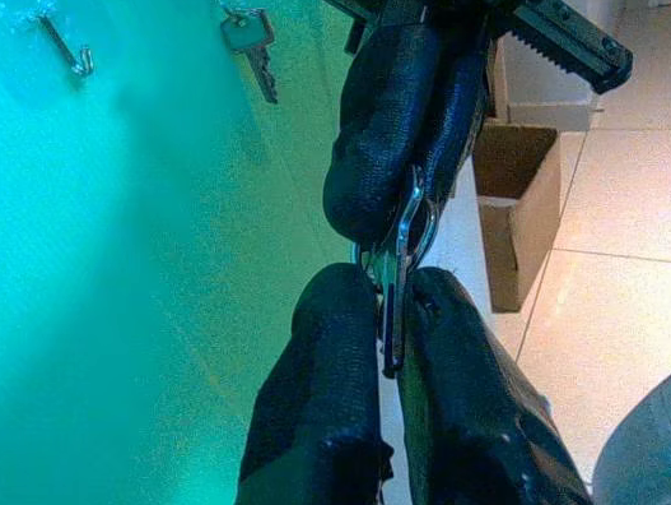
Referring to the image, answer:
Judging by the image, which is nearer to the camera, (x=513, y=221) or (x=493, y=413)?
(x=493, y=413)

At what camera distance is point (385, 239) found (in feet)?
0.36

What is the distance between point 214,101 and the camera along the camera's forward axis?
0.27 metres

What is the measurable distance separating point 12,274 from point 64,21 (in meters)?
0.10

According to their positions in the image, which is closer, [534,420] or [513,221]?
[534,420]

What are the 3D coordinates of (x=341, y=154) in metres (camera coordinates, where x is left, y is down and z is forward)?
(-0.001, -0.022, 0.116)

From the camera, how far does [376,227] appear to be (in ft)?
0.36

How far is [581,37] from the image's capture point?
0.14 m

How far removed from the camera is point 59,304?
20.8cm

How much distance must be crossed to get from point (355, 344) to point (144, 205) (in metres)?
0.19

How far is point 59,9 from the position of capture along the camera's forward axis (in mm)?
193

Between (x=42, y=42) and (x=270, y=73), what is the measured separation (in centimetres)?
11.7

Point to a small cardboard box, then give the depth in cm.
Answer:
(525, 203), 96.6 cm

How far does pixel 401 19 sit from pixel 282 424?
10.4 centimetres

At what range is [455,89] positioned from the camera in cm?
12.7

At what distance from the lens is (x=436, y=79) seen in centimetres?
12.7

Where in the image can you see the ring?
[402, 228]

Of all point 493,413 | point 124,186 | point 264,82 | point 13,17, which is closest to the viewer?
point 493,413

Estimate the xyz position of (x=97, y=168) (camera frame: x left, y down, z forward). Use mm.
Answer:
(99, -35, 215)
